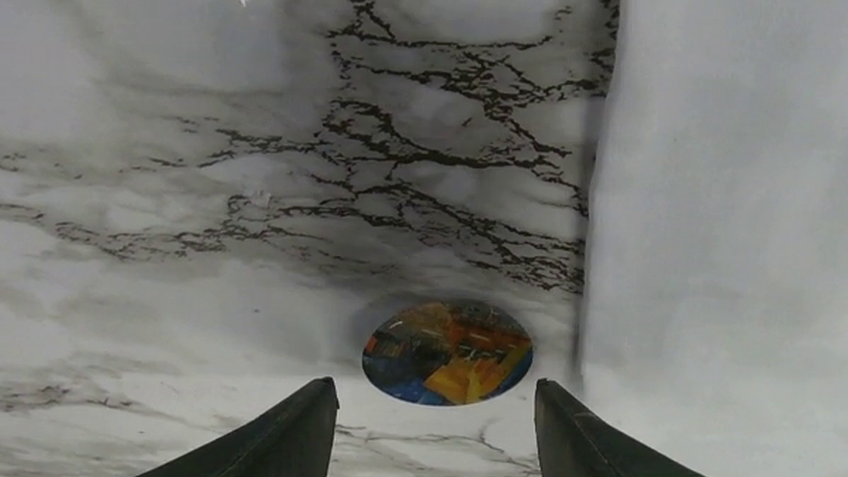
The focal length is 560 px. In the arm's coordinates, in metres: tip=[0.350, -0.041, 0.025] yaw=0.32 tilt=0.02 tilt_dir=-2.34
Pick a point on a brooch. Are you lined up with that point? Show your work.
Brooch: pixel (449, 353)
Going straight down, the gripper lands at: (433, 387)
Error right in the image ≈ 0.005 m
Error up in the image ≈ 0.014 m
Image right, in the arm's axes = (cos(yaw), sin(yaw)) = (cos(0.32), sin(0.32)) = (0.949, 0.315)
Image up, in the arm's axes = (-sin(yaw), cos(yaw)) = (-0.315, 0.949)
Move = error right × image right + error up × image up = 0.005 × (0.949, 0.315) + 0.014 × (-0.315, 0.949) = (0.000, 0.015) m
Target = tip + move = (0.350, -0.041) + (0.000, 0.015) = (0.350, -0.026) m
Distance to move = √(0.000² + 0.015²) = 0.015 m
Lined up (within 0.02 m)? 0.015 < 0.02, so yes
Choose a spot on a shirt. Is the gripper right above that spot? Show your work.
Shirt: pixel (751, 228)
Going straight down, the gripper lands at: (433, 387)
Error right in the image ≈ 0.064 m
Error up in the image ≈ 0.056 m
Image right, in the arm's axes = (cos(yaw), sin(yaw)) = (cos(0.32), sin(0.32)) = (0.949, 0.315)
Image up, in the arm's axes = (-sin(yaw), cos(yaw)) = (-0.315, 0.949)
Move = error right × image right + error up × image up = 0.064 × (0.949, 0.315) + 0.056 × (-0.315, 0.949) = (0.043, 0.073) m
Target = tip + move = (0.350, -0.041) + (0.043, 0.073) = (0.393, 0.032) m
Distance to move = √(0.043² + 0.073²) = 0.085 m
Lined up (within 0.02 m)? 0.085 ≥ 0.02, so no
